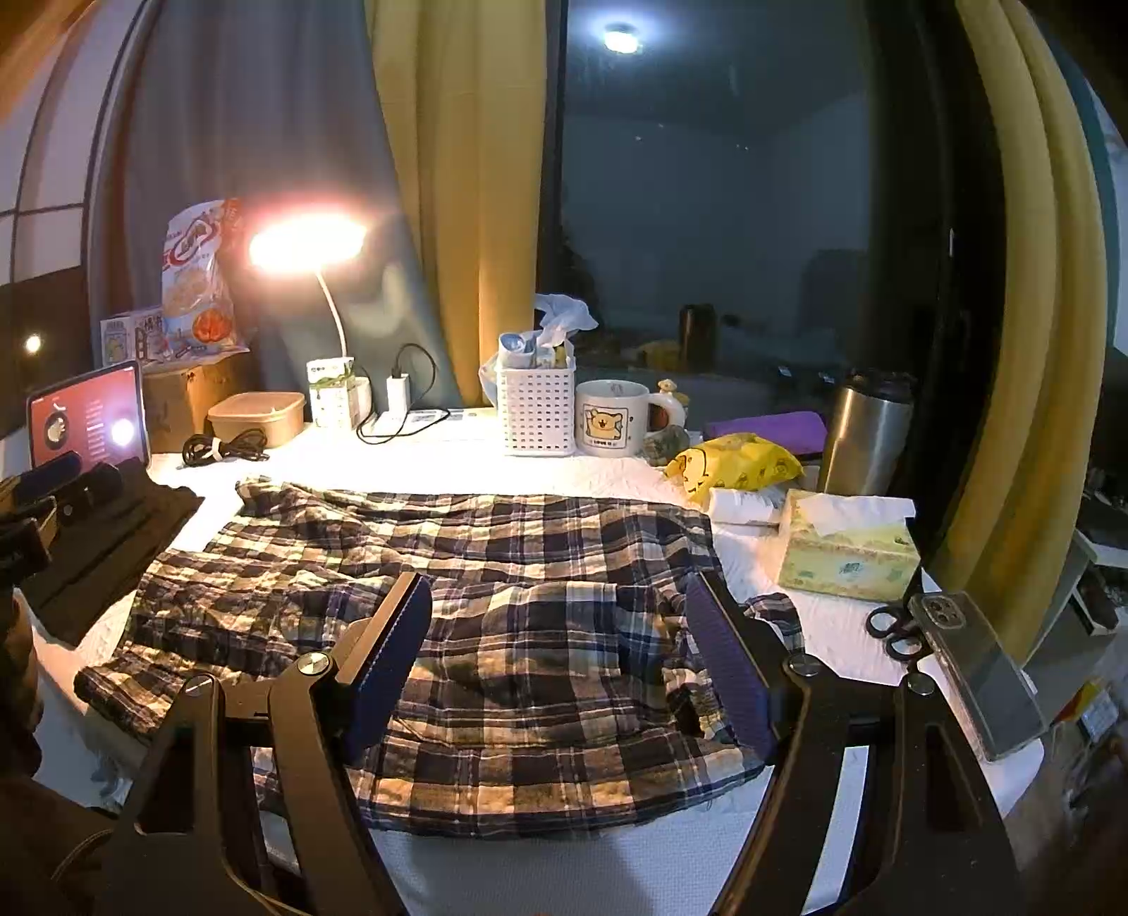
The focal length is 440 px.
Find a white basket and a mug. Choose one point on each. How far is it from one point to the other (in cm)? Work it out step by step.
White basket: at (534, 399), depth ≈ 52.7 cm
Mug: at (612, 411), depth ≈ 53.2 cm
Difference across the image ≈ 9.7 cm
Depth difference = 53.2 - 52.7 = 0.5 cm
Distance = √(difference across the image² + depth difference²) = √(9.7² + 0.5²) = 9.7 cm
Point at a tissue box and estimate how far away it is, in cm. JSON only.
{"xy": [871, 564], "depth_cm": 26.7}
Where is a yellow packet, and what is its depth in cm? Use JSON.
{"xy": [738, 459], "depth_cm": 41.4}
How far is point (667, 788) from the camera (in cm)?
13.7
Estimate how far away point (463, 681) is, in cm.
20.3
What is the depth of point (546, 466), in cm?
53.1
